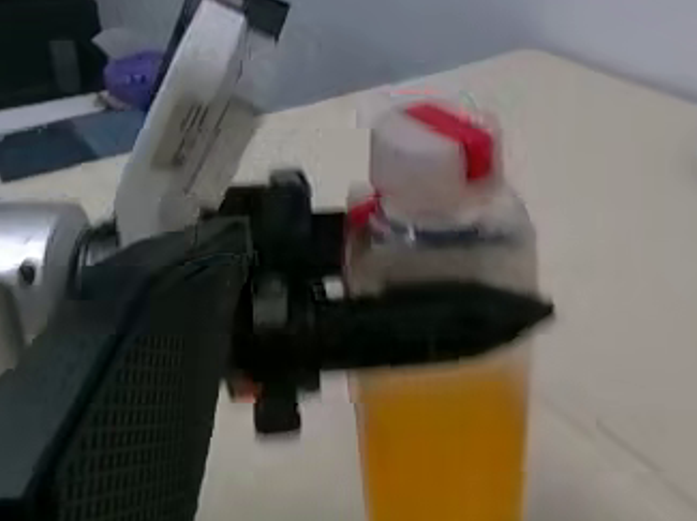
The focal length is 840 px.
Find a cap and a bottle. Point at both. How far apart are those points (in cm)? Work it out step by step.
Cap: pixel (432, 153), depth ≈ 22.5 cm
Bottle: pixel (451, 500), depth ≈ 27.9 cm
Offset in the image plane ≈ 11.5 cm
Depth offset = 27.9 - 22.5 = 5.4 cm
Straight-line distance = sqrt(offset in the image plane^2 + depth offset^2) = sqrt(11.5^2 + 5.4^2) = 12.7 cm
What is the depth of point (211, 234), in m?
0.093
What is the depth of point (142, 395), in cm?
7.1
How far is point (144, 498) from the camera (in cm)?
7.1
